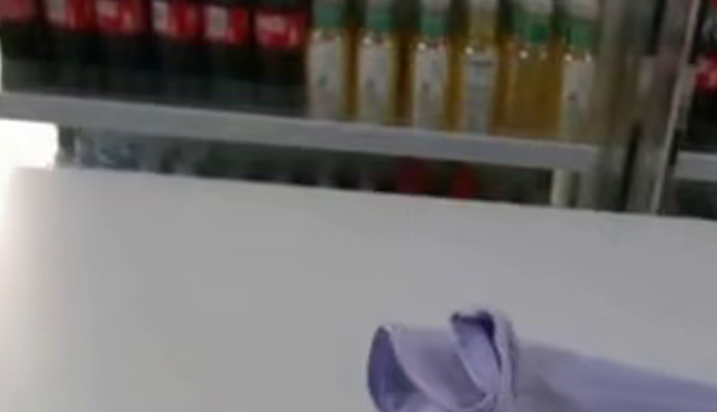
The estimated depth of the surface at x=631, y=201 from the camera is 40 in.
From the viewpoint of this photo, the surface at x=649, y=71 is 38 in away.
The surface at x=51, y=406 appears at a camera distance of 13 in.
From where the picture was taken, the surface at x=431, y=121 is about 44 in away.
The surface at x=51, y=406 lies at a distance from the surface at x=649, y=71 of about 34 in.
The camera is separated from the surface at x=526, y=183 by 52 in.
